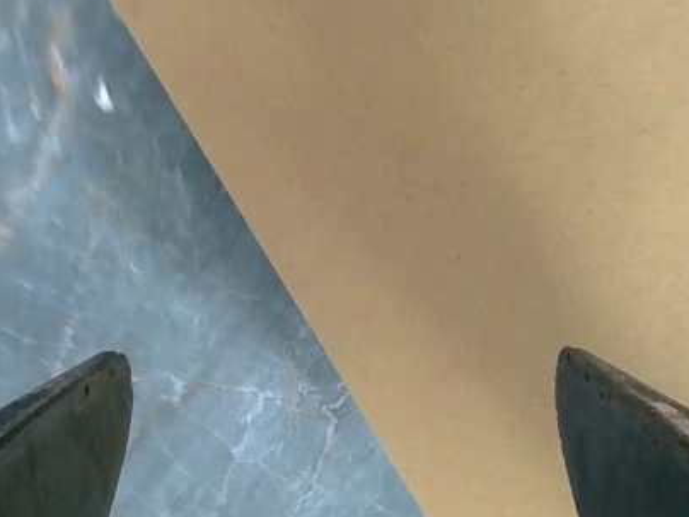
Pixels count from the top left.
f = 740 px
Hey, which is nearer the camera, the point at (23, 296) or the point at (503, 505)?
the point at (503, 505)
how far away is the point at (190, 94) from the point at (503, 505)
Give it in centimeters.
18.6 centimeters
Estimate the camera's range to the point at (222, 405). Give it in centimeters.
32.3 centimeters
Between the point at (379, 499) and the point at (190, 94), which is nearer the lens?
the point at (190, 94)
